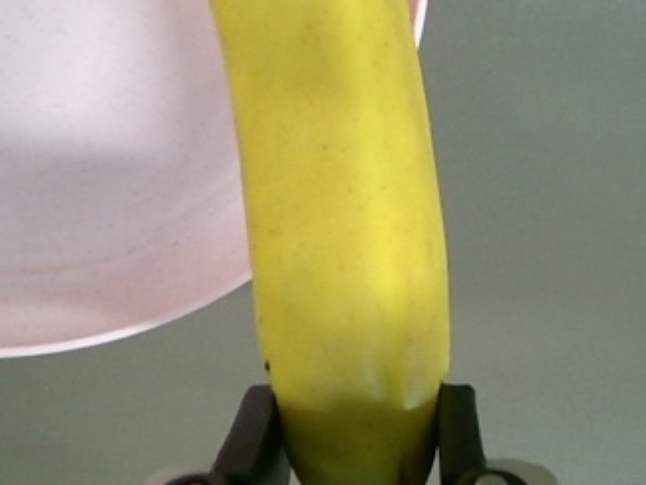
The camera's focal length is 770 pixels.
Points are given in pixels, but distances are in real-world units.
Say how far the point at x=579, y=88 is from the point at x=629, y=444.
19 cm
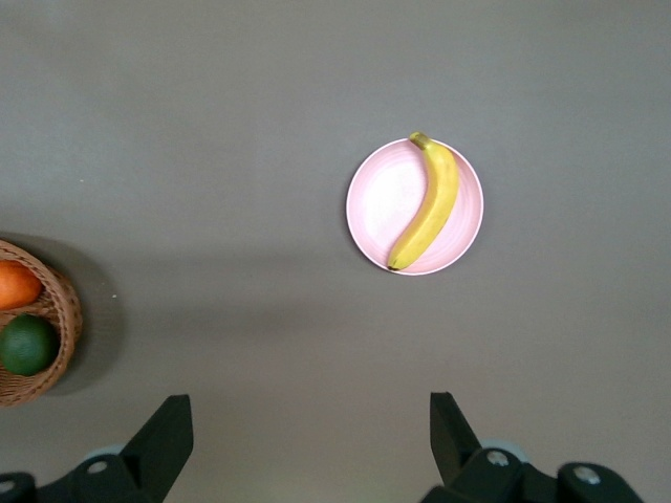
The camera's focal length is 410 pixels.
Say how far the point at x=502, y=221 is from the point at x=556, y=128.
15 cm
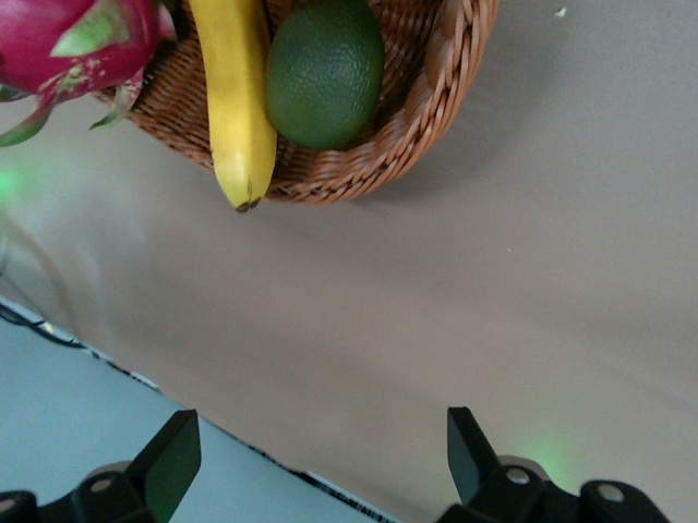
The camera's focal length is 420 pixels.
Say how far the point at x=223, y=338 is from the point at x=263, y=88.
36 cm
